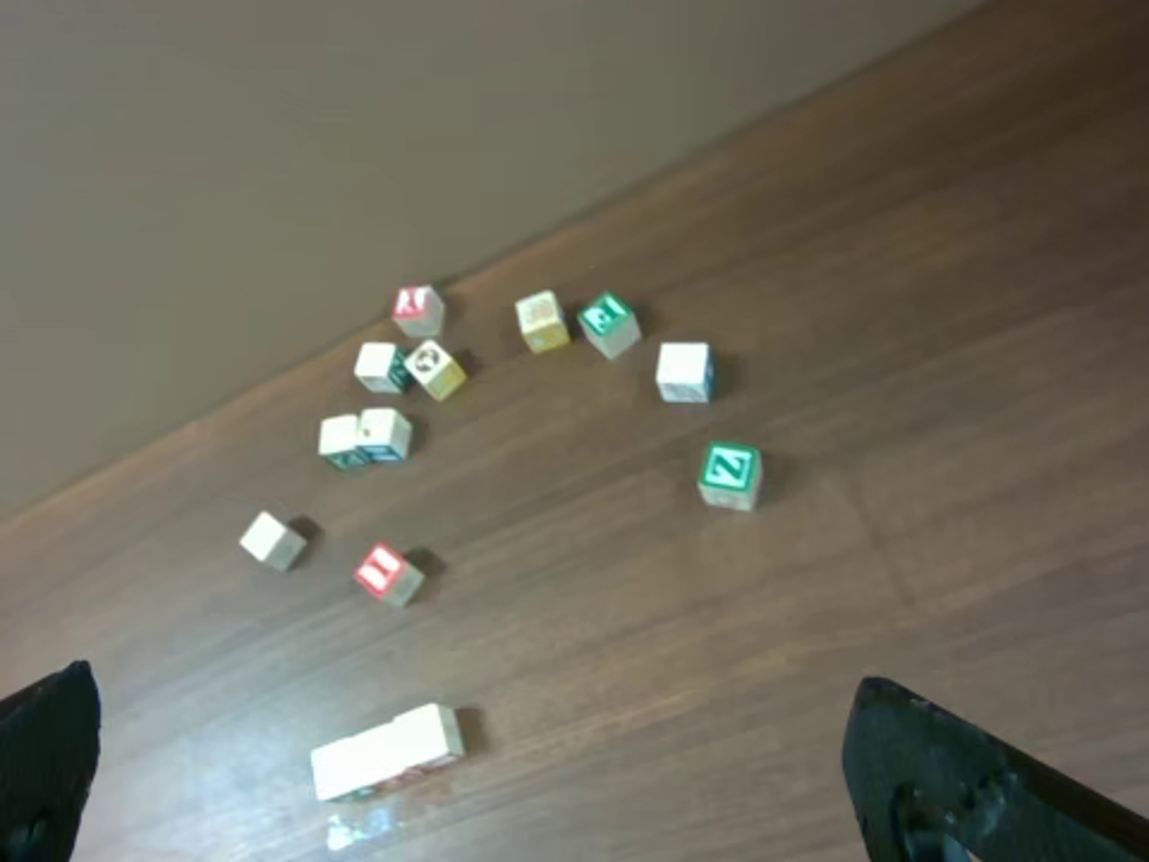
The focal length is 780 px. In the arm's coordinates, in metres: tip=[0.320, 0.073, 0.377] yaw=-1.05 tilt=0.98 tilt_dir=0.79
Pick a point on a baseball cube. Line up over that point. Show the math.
Baseball cube: at (731, 465)
Where the gripper would land: (738, 824)
Offset right in the picture ~ 0.026 m
Offset up in the picture ~ 0.194 m
Picture right, in the arm's axes = (cos(yaw), sin(yaw)) = (cos(-1.05), sin(-1.05)) = (0.498, -0.867)
Picture up, in the arm's axes = (-sin(yaw), cos(yaw)) = (0.867, 0.498)
Move = offset right * picture right + offset up * picture up = 0.026 * (0.498, -0.867) + 0.194 * (0.867, 0.498) = (0.181, 0.074) m
Target = tip + move = (0.320, 0.073) + (0.181, 0.074) = (0.501, 0.147) m
Length of the move = sqrt(0.181**2 + 0.074**2) = 0.196 m
Lined up before moving (within 0.02 m)? 0.196 >= 0.02, so no
